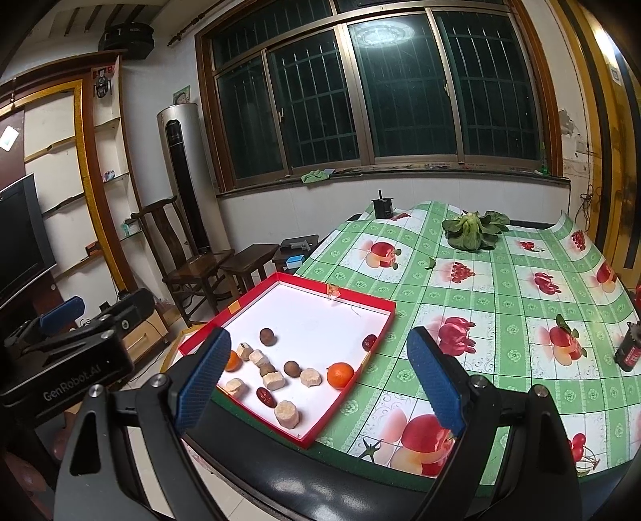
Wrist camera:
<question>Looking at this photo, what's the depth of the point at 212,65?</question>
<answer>Around 153cm.</answer>
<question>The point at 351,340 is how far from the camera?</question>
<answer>Its depth is about 35cm.</answer>
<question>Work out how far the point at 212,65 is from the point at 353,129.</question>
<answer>Roughly 148cm in a straight line.</answer>
